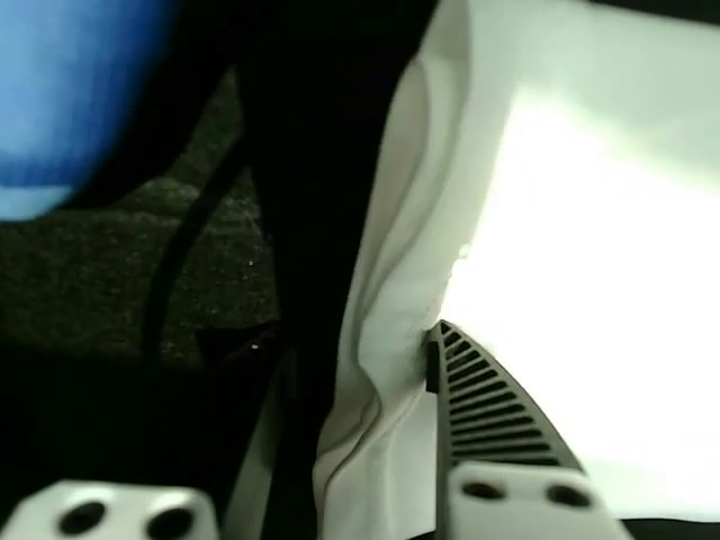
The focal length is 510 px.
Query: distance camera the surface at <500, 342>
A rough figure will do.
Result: 13cm
